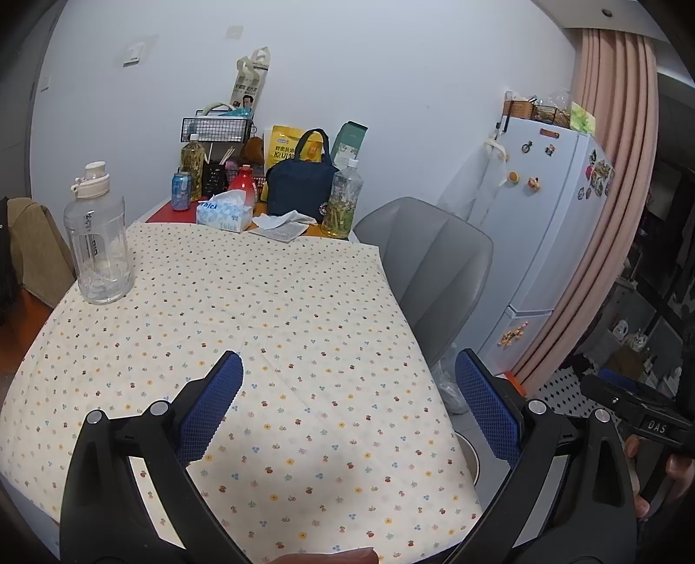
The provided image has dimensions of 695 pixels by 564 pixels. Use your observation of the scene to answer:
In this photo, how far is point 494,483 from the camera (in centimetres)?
81.2

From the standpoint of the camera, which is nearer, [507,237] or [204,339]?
[204,339]

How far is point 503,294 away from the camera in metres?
1.08

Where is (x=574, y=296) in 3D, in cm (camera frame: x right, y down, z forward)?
(120.8, 9.8, 103.7)

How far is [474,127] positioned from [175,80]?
1.39m

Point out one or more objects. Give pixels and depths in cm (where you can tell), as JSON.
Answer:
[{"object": "flowered cloth", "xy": [243, 313], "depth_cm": 41.3}, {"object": "navy bag", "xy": [300, 182], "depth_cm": 75.1}, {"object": "large clear water jug", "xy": [98, 247]}, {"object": "tissue box", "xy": [224, 213], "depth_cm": 61.2}]

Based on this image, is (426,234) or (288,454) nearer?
(288,454)

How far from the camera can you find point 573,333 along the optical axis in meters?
1.02

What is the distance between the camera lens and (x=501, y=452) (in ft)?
0.20

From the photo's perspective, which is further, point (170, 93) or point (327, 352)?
point (170, 93)

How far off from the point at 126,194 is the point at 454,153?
1580 mm

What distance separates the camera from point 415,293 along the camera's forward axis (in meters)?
0.82

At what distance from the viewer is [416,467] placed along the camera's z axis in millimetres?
252

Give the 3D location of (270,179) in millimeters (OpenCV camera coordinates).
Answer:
(-235, -305, 762)

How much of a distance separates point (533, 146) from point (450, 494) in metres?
1.29

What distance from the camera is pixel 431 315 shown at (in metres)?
0.75

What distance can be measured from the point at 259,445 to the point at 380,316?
0.33 meters

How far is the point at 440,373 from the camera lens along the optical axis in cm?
110.8
